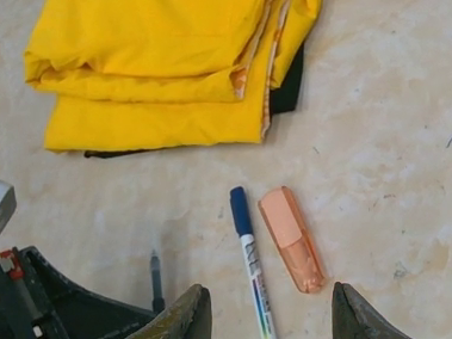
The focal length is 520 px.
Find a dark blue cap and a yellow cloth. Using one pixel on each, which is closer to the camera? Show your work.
Dark blue cap: at (237, 196), depth ≈ 40.2 cm
Yellow cloth: at (160, 57), depth ≈ 45.5 cm
Depths: 40.2 < 45.5
Answer: dark blue cap
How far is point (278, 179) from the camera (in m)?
0.403
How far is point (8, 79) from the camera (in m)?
0.630
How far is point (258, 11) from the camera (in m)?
0.412
